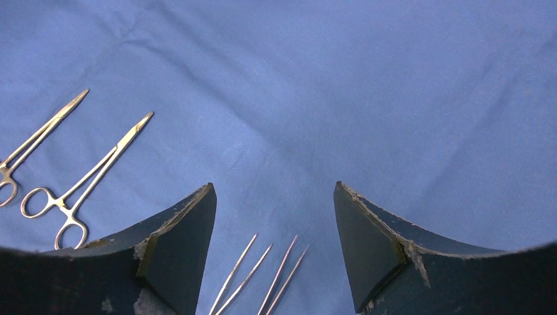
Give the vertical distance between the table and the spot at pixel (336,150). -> 0.000 meters.
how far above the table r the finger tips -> 0.089 meters.
